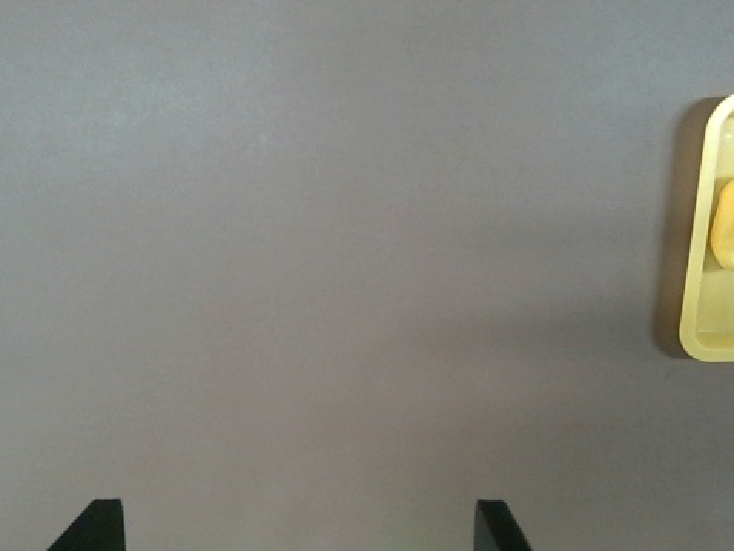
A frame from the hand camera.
Question: The spot at column 95, row 425 is how far from the camera in m?
Answer: 0.648

Question: Quick one: depth of the spot at column 389, row 419 in m?
Answer: 0.646

Question: What depth would a depth sensor at the camera report for the spot at column 604, row 320 in m?
Answer: 0.625

Question: Using depth, how far is the spot at column 220, row 284 from the spot at column 26, row 464 in m?
Answer: 0.322

Question: Taking depth into account, what's the distance between the spot at column 211, row 528 and the spot at column 389, row 419 in m?
Answer: 0.251

